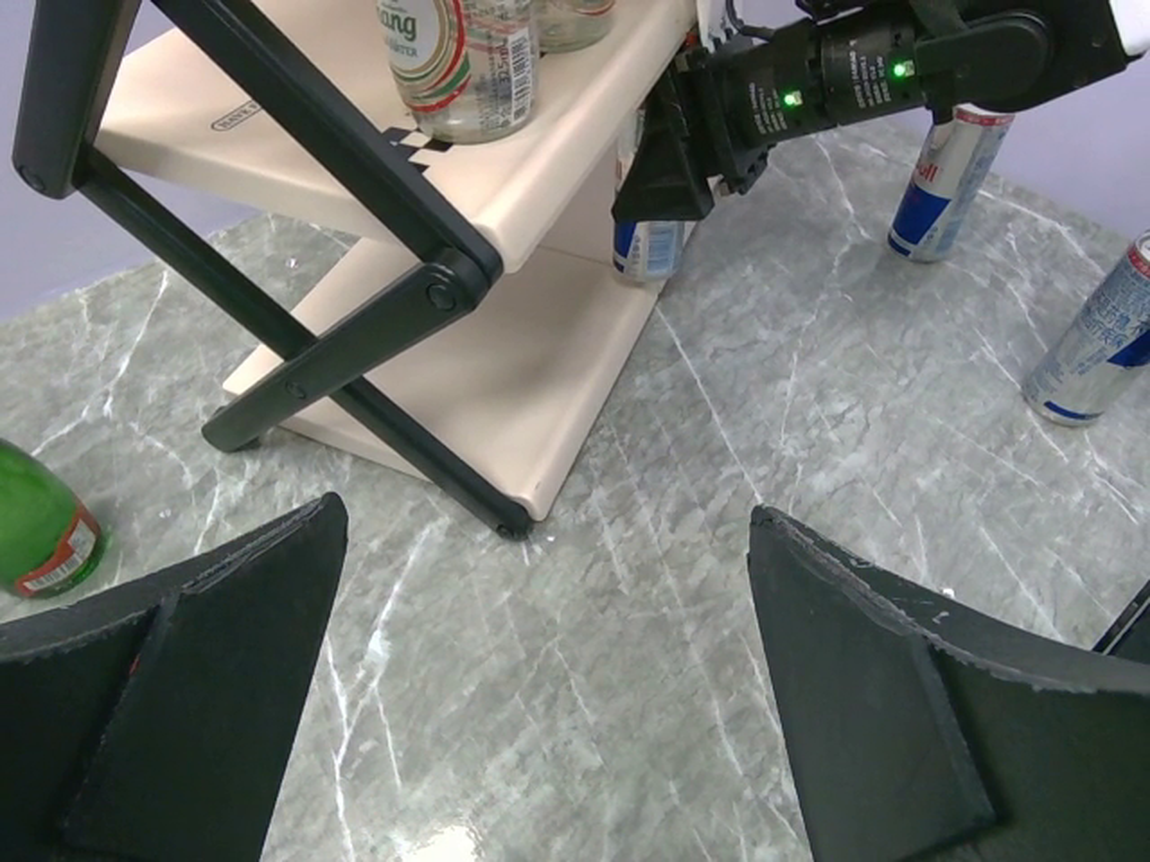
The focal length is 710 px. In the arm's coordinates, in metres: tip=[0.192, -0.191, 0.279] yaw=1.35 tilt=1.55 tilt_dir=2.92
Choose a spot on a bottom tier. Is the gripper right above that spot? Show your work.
Bottom tier: at (513, 385)
Spot straight below the gripper: (558, 796)
Offset right in the picture ≈ -0.037 m
Offset up in the picture ≈ 0.257 m
Picture right, in the arm's axes = (cos(yaw), sin(yaw)) = (cos(1.35), sin(1.35)) = (0.219, 0.976)
Picture up, in the arm's axes = (-sin(yaw), cos(yaw)) = (-0.976, 0.219)
Move = offset right × picture right + offset up × picture up = -0.037 × (0.219, 0.976) + 0.257 × (-0.976, 0.219) = (-0.259, 0.020) m
Goal = tip + move = (0.192, -0.191) + (-0.259, 0.020) = (-0.067, -0.171) m
Distance to move = √((-0.259)² + 0.020²) = 0.260 m
Lined up (within 0.02 m)? 0.260 ≥ 0.02, so no
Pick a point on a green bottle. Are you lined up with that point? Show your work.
Green bottle: at (49, 537)
Spot straight below the gripper: (558, 796)
Offset right in the picture ≈ -0.295 m
Offset up in the picture ≈ 0.120 m
Picture right, in the arm's axes = (cos(yaw), sin(yaw)) = (cos(1.35), sin(1.35)) = (0.219, 0.976)
Picture up, in the arm's axes = (-sin(yaw), cos(yaw)) = (-0.976, 0.219)
Move = offset right × picture right + offset up × picture up = -0.295 × (0.219, 0.976) + 0.120 × (-0.976, 0.219) = (-0.182, -0.262) m
Goal = tip + move = (0.192, -0.191) + (-0.182, -0.262) = (0.010, -0.453) m
Distance to move = √((-0.182)² + (-0.262)²) = 0.319 m
Lined up (within 0.02 m)? 0.319 ≥ 0.02, so no
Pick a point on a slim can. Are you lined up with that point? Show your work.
Slim can: at (649, 246)
Spot straight below the gripper: (558, 796)
Offset right in the picture ≈ 0.059 m
Offset up in the picture ≈ 0.350 m
Picture right, in the arm's axes = (cos(yaw), sin(yaw)) = (cos(1.35), sin(1.35)) = (0.219, 0.976)
Picture up, in the arm's axes = (-sin(yaw), cos(yaw)) = (-0.976, 0.219)
Move = offset right × picture right + offset up × picture up = 0.059 × (0.219, 0.976) + 0.350 × (-0.976, 0.219) = (-0.329, 0.134) m
Goal = tip + move = (0.192, -0.191) + (-0.329, 0.134) = (-0.137, -0.057) m
Distance to move = √((-0.329)² + 0.134²) = 0.355 m
Lined up (within 0.02 m)? 0.355 ≥ 0.02, so no
